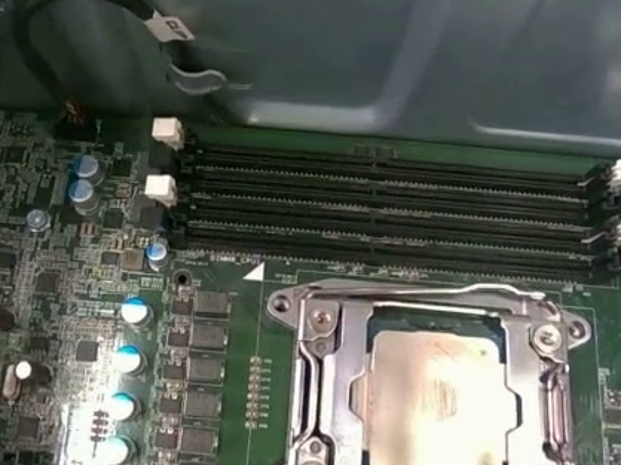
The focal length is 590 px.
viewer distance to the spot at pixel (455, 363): 0.18 m
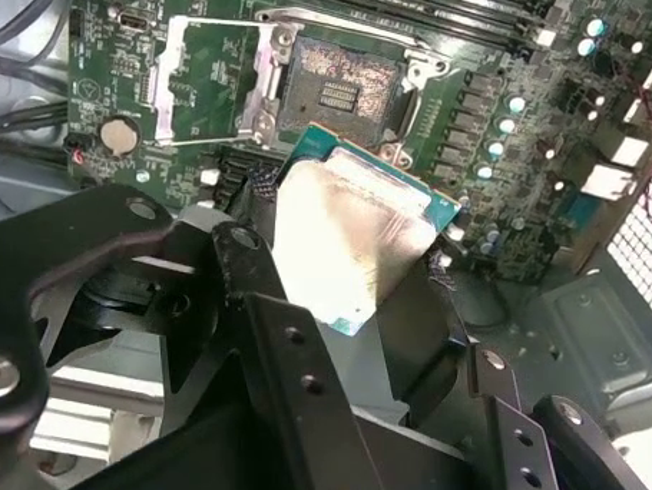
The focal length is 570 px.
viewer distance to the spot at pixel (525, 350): 0.32 m
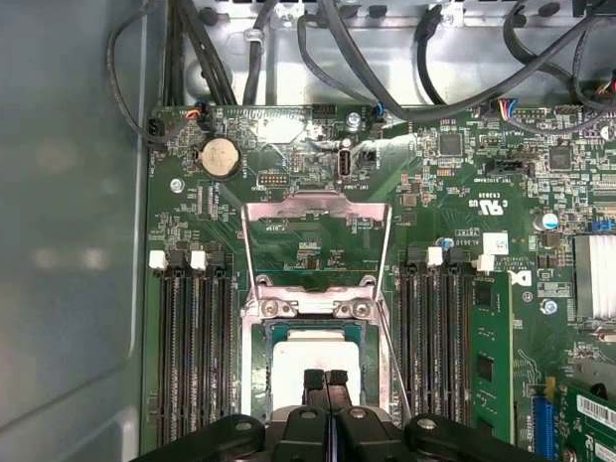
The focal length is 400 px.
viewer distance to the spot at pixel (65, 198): 0.14 m
